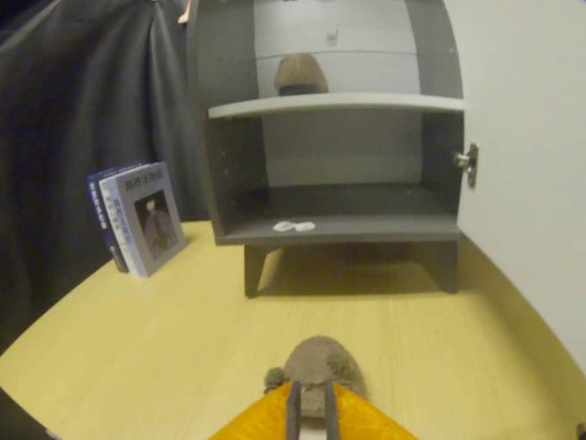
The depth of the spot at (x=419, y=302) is fifteen inches.
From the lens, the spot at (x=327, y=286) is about eighteen inches away.
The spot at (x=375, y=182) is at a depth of twenty-six inches.
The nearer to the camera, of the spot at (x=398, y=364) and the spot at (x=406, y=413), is the spot at (x=406, y=413).
